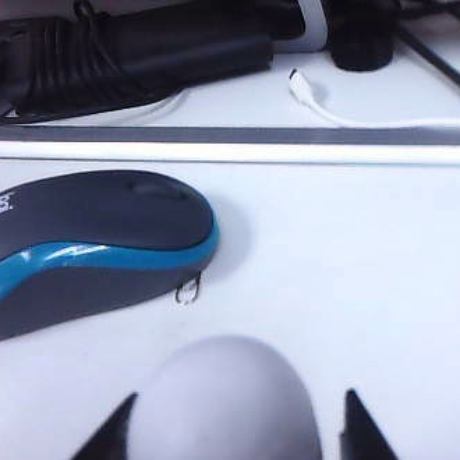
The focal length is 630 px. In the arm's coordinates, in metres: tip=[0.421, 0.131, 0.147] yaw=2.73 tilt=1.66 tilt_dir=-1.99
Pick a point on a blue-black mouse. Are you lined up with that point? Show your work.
Blue-black mouse: pixel (78, 246)
Spot straight below the gripper: below the picture
Offset right in the picture ≈ -0.071 m
Offset up in the picture ≈ 0.097 m
Picture right, in the arm's axes = (cos(yaw), sin(yaw)) = (cos(2.73), sin(2.73)) = (-0.916, 0.400)
Picture up, in the arm's axes = (-sin(yaw), cos(yaw)) = (-0.400, -0.916)
Move = offset right × picture right + offset up × picture up = -0.071 × (-0.916, 0.400) + 0.097 × (-0.400, -0.916) = (0.026, -0.117) m
New position = tip + move = (0.421, 0.131) + (0.026, -0.117) = (0.447, 0.014) m
Distance to move = √(0.026² + (-0.117)²) = 0.120 m
Lined up (within 0.02 m)? 0.120 ≥ 0.02, so no
